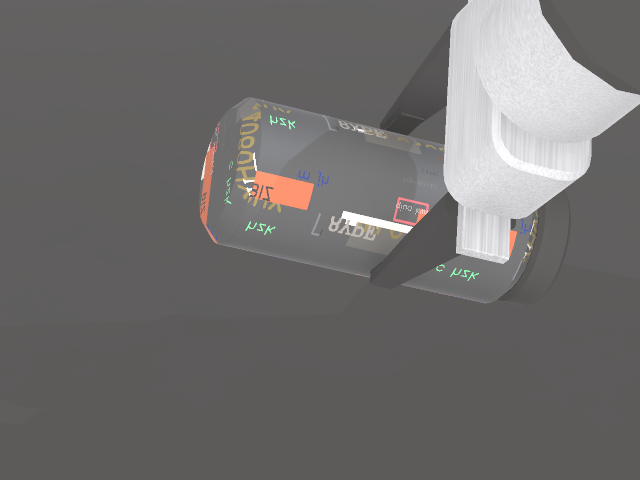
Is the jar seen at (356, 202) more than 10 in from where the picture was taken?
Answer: yes
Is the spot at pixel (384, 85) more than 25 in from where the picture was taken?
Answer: yes
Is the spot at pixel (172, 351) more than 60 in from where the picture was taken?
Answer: no
